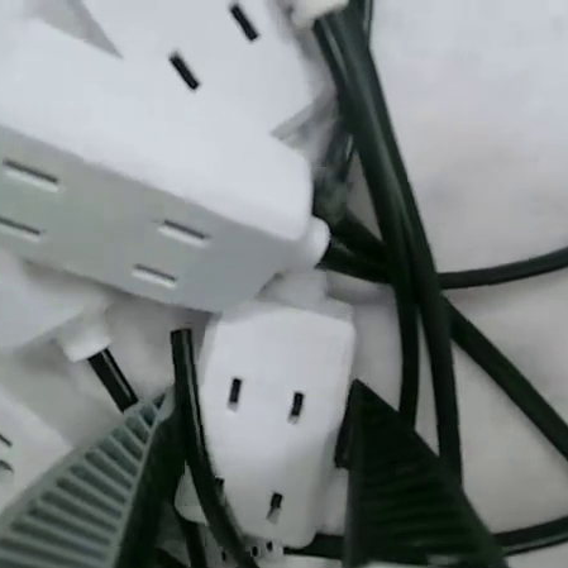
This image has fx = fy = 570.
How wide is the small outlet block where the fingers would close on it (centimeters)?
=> 2.6 centimetres
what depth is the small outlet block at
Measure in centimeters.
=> 10.9 centimetres
